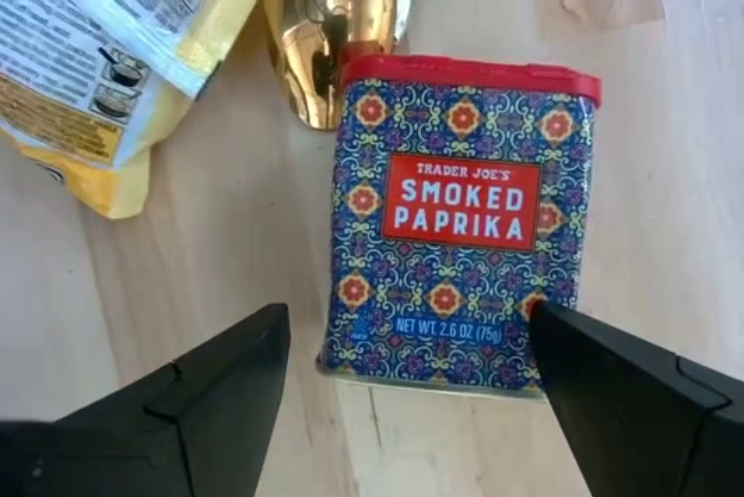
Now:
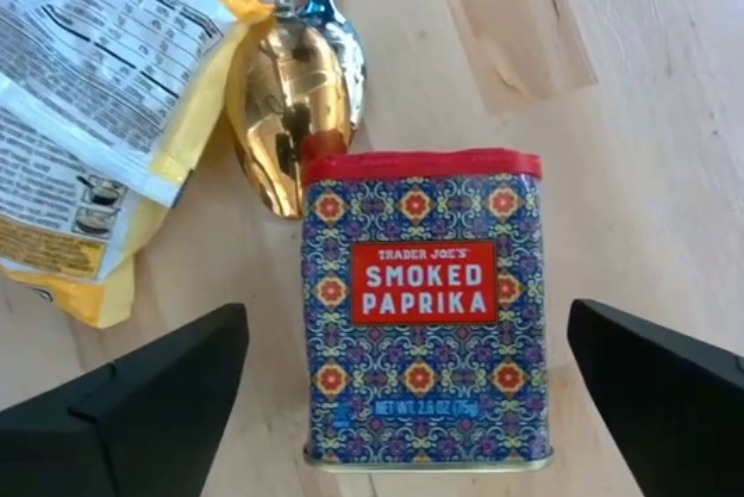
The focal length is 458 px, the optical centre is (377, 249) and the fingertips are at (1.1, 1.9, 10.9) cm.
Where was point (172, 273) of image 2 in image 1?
[190, 173]
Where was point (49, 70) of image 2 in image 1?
out of view
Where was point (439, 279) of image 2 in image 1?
[478, 200]
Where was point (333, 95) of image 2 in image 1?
[379, 7]
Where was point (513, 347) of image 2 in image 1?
[546, 279]
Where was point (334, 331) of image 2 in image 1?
[362, 241]
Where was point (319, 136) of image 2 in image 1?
[358, 46]
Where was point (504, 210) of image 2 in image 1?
[556, 134]
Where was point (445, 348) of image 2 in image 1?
[474, 272]
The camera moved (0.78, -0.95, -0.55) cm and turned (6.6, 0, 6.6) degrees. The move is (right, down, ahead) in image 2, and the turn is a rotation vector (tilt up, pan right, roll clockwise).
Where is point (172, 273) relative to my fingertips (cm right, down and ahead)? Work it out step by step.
Same point in image 1: (190, 173)
Lens distortion: small
Without the rotation = (190, 173) rotated by (-6.6, 0, -6.6) degrees = (187, 248)
Shift in y = 248 - 273 = -25 px
Pixels from centre = 248 - 249 = -1 px
Depth = (focal length · move down - pixels from centre · move ahead) / shift = (458 · (-0.95) - (-1) · (-0.55)) / (-25) = (-435.1 - 0.55) / (-25) = -435.65 / (-25) = 17.4 cm
Right of the camera = (x - centre x) · depth / focal length = (172 - 377) · 17.4 / 458 = -7.8 cm
Down from the camera = (y - centre y) · depth / focal length = (273 - 249) · 17.4 / 458 = 0.9 cm
From the fingertips = (right, down, depth) - fingertips = (-7.8, 0.9, 17.4) - (1.1, 1.9, 10.9) = (-8.9, -1.0, 6.5) cm
Would the fingertips close on that exact spot? no
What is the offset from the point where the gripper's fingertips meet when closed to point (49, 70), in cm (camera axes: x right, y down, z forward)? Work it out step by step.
Same point in image 1: out of view, so can't triangulate
Depth by eye ≈ 13.0 cm
Right of the camera ≈ -9.5 cm
Down from the camera ≈ -5.1 cm
From the fingertips = (right, down, depth) - fingertips = (-9.5, -5.1, 13.0) - (1.1, 1.9, 10.9) = (-10.6, -7.0, 2.1) cm
Would the fingertips close on that exact spot? no
